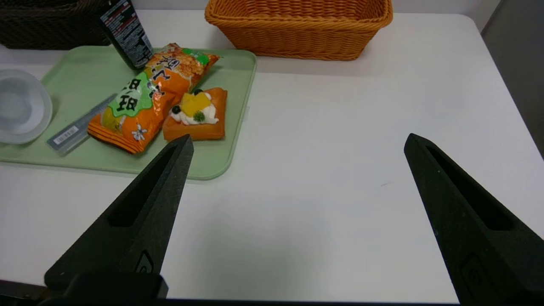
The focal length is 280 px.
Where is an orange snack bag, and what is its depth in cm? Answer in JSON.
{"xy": [127, 126], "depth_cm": 36.8}
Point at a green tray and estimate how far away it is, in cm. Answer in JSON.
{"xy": [91, 73], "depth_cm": 50.2}
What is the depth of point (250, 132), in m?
0.40
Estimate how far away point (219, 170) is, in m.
0.36
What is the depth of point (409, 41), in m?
0.50
